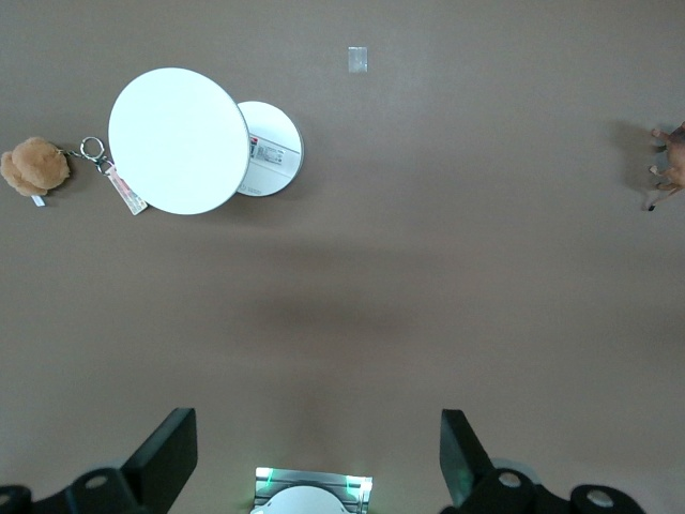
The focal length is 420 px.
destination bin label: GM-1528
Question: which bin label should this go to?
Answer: bin GM-1528

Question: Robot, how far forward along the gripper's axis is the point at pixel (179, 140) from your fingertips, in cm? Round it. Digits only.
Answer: 19

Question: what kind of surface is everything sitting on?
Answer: a plain grey-brown surface

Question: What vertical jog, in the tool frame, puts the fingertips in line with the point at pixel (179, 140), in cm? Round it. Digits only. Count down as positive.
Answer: -15

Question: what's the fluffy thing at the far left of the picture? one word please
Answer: pompom

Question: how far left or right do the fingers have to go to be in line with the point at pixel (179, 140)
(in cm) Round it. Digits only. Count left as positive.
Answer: 13

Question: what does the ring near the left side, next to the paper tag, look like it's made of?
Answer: it looks like it's made of shiny metal.

